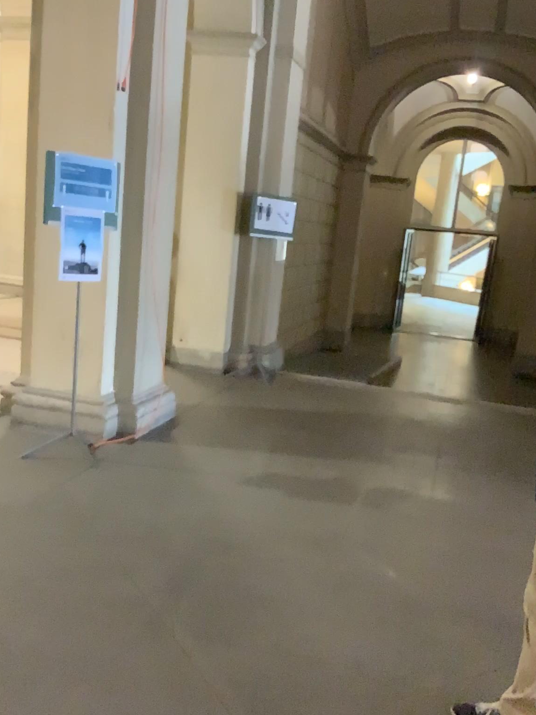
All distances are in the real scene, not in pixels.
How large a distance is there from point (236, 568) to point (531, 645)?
147cm

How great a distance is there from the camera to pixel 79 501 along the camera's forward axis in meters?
3.96

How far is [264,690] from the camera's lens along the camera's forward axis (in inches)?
98.7

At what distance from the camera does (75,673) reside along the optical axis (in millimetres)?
2490

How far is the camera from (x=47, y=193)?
4.33 m

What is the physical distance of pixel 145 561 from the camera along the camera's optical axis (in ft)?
11.0

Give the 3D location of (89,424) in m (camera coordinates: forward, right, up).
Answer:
(4.95, -1.18, -0.44)

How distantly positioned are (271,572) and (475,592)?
36.4 inches

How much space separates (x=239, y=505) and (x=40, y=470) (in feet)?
3.93

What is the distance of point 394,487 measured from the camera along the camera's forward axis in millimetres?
4649

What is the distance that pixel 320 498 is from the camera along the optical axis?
14.4ft

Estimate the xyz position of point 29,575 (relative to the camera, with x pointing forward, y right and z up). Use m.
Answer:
(3.12, -1.00, -0.91)

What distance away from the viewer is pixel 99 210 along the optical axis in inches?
179

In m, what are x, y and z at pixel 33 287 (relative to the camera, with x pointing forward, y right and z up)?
(4.62, -1.44, 0.43)

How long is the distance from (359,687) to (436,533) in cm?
156

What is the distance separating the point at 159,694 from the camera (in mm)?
2426
